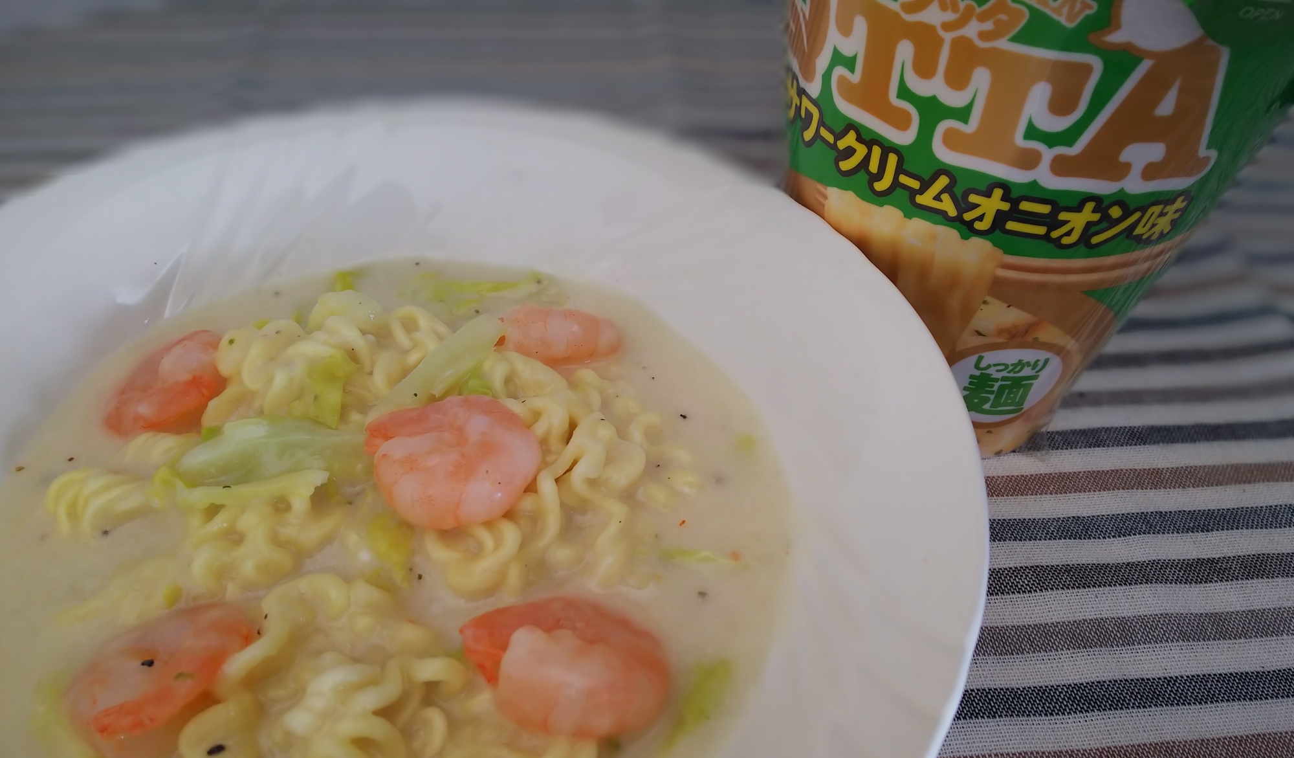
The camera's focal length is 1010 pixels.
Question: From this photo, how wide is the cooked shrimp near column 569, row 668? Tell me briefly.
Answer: About 2.1 cm across.

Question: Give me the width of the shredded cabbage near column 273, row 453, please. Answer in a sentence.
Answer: It measures about 1.1 cm.

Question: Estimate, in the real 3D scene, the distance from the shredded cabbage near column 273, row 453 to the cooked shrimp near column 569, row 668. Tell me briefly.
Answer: Roughly 7.4 cm in a straight line.

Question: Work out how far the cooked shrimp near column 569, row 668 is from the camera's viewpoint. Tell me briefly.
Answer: Maybe 15.3 cm.

